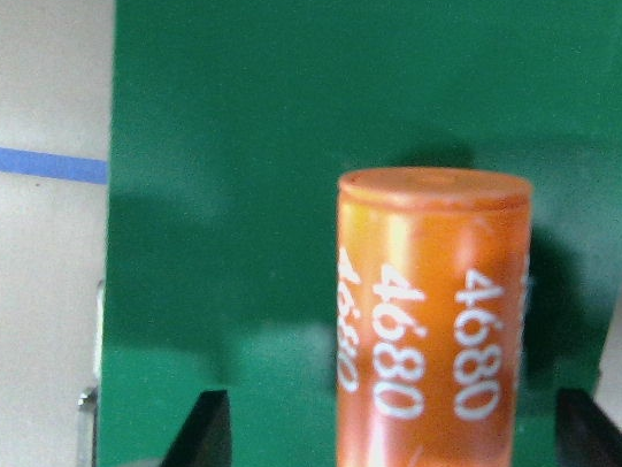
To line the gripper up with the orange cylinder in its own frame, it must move 38 mm up.
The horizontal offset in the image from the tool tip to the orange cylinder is 5 mm right.
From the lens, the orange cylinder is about 115 mm away.
